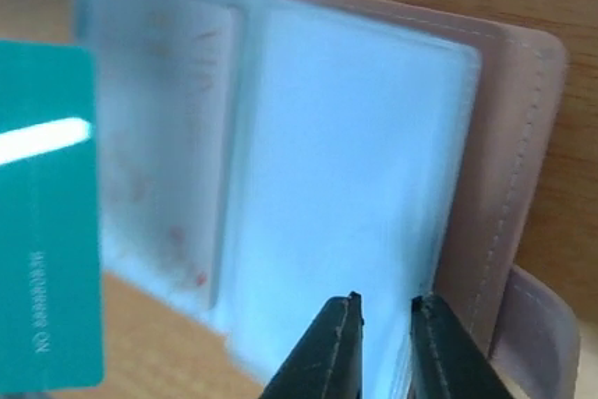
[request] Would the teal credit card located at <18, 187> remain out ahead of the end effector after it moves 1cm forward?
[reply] yes
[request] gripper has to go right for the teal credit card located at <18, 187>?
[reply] no
